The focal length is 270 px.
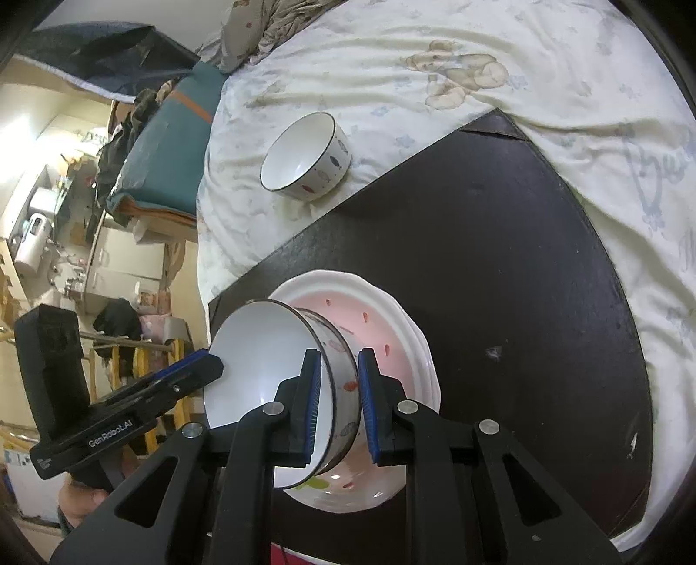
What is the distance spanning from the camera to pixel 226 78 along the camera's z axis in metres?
0.817

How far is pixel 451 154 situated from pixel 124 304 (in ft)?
7.790

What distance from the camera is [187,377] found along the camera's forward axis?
15.1 cm

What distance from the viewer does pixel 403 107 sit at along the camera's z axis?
24.7 cm

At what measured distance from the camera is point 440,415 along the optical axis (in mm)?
170

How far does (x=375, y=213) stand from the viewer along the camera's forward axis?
0.244 m

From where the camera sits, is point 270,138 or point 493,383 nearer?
point 493,383

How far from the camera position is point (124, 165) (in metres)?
0.406

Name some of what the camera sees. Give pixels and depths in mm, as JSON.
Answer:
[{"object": "plate", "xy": [386, 330], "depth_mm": 177}, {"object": "teal cushion", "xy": [174, 143], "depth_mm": 515}]

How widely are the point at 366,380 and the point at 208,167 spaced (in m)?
0.611

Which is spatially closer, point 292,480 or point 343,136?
point 292,480

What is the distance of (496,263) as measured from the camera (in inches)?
6.55

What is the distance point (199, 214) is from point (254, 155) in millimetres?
177

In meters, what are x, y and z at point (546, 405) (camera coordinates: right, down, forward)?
(0.137, 0.076, 0.124)

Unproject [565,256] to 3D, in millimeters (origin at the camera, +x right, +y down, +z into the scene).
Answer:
(156, -22, 133)

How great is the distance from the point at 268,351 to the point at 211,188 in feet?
1.496

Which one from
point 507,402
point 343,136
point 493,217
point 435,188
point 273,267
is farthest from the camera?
point 273,267

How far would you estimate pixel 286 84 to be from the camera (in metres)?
0.422
